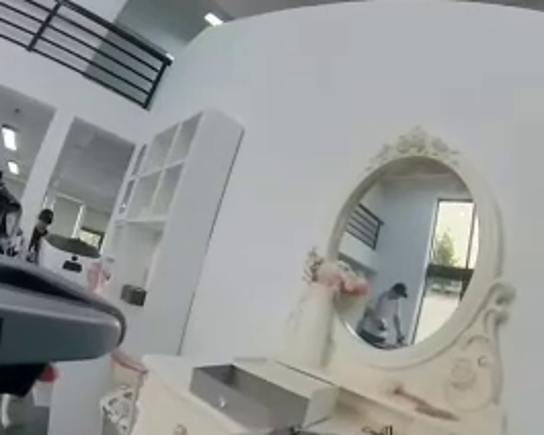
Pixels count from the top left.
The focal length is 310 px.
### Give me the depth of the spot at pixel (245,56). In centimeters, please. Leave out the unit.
218.1

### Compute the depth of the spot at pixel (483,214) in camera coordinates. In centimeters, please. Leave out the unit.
67.6

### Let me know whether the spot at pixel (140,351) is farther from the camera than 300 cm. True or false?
False

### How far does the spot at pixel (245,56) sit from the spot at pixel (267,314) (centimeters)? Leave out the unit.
186.3

